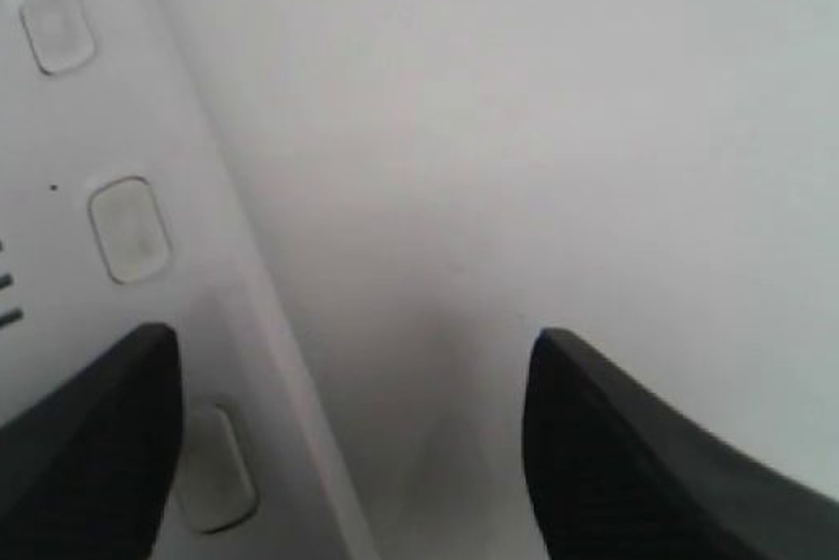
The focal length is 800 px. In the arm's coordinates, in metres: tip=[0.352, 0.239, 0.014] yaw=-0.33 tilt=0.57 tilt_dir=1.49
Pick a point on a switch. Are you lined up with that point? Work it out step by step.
Switch: at (216, 466)
Going straight down, the gripper lands at: (371, 415)
Error right in the image ≈ -0.021 m
Error up in the image ≈ -0.006 m
Image right, in the arm's axes = (cos(yaw), sin(yaw)) = (cos(-0.33), sin(-0.33)) = (0.946, -0.324)
Image up, in the arm's axes = (-sin(yaw), cos(yaw)) = (0.324, 0.946)
Move = error right × image right + error up × image up = -0.021 × (0.946, -0.324) + (-0.006) × (0.324, 0.946) = (-0.022, 0.001) m
Target = tip + move = (0.352, 0.239) + (-0.022, 0.001) = (0.330, 0.240) m
Length of the move = √((-0.022)² + 0.001²) = 0.022 m
Lined up (within 0.02 m)? 0.022 ≥ 0.02, so no
